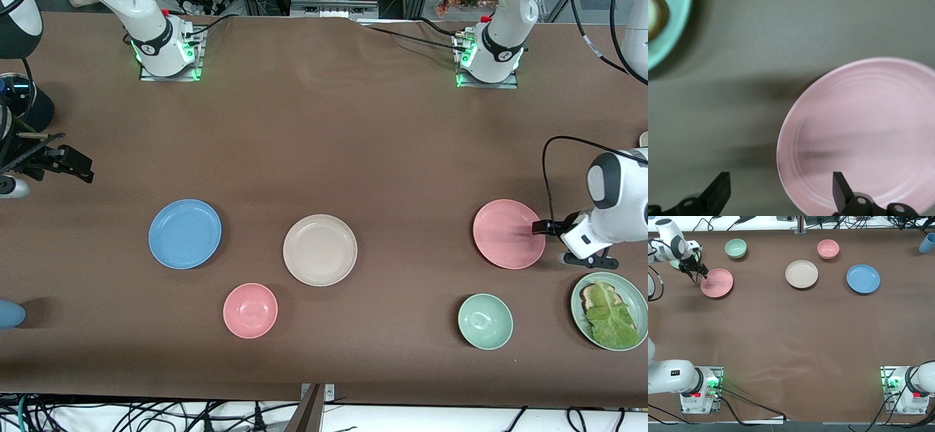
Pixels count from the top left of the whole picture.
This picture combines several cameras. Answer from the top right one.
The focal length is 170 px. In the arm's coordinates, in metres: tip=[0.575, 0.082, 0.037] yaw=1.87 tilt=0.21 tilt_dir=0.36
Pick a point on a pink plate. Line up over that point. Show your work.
Pink plate: at (863, 135)
Where the gripper would land: (782, 161)
Error right in the image ~ 0.090 m
Error up in the image ~ 0.021 m
Image right, in the arm's axes = (cos(yaw), sin(yaw)) = (cos(1.87), sin(1.87)) = (-0.295, 0.956)
Image up, in the arm's axes = (-sin(yaw), cos(yaw)) = (-0.956, -0.295)
Move = error right * image right + error up * image up = 0.090 * (-0.295, 0.956) + 0.021 * (-0.956, -0.295) = (-0.047, 0.080) m
Target = tip + move = (0.575, 0.082) + (-0.047, 0.080) = (0.528, 0.162) m
Distance to move = sqrt((-0.047)**2 + 0.080**2) = 0.093 m
Lined up already (within 0.02 m)? 0.093 >= 0.02, so no
